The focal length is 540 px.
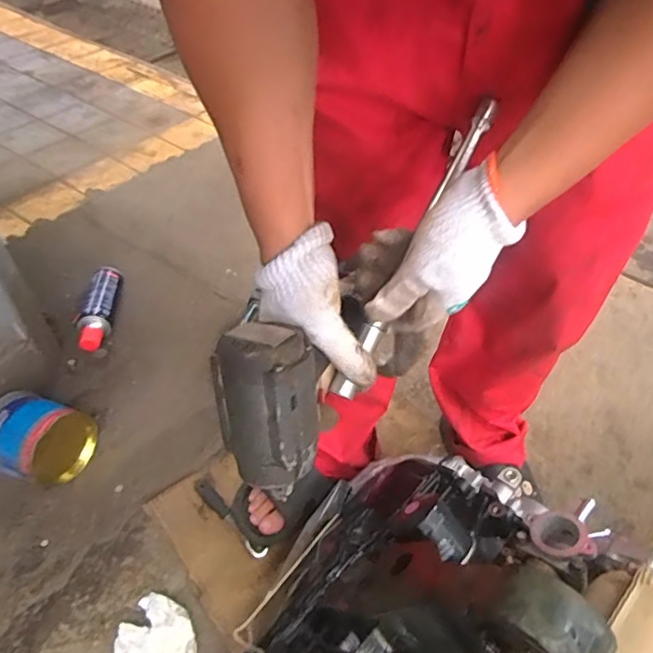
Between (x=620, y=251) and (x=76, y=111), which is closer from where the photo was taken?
(x=620, y=251)

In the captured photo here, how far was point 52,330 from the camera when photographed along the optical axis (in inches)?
41.71

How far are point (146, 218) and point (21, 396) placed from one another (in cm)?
61.4

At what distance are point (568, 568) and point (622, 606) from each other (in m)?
0.097

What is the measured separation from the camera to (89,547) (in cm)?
79.1

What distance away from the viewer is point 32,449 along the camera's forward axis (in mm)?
795

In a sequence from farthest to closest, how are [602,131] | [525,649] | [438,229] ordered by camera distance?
1. [438,229]
2. [602,131]
3. [525,649]

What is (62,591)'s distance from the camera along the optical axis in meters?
0.748

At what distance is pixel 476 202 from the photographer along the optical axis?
372 millimetres

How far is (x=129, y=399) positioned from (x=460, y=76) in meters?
0.762

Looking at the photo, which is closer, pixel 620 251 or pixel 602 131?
pixel 602 131

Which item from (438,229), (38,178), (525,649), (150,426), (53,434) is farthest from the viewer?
(38,178)

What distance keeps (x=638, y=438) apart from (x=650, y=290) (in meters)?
0.449

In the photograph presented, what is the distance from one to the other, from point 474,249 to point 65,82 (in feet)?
6.068

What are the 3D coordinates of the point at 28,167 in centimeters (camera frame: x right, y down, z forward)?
(-78.4, -41.9, 149.8)

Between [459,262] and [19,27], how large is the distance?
237.0 centimetres

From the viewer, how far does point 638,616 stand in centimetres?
39.6

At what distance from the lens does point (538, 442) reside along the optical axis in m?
0.950

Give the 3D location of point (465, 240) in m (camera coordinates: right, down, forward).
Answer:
(0.100, -0.061, 0.379)

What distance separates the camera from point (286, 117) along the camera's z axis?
1.260 feet

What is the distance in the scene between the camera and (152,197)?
1.414 meters

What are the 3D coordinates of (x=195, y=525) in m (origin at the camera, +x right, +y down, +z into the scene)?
(-0.197, 0.302, 0.817)

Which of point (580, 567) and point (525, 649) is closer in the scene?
point (525, 649)
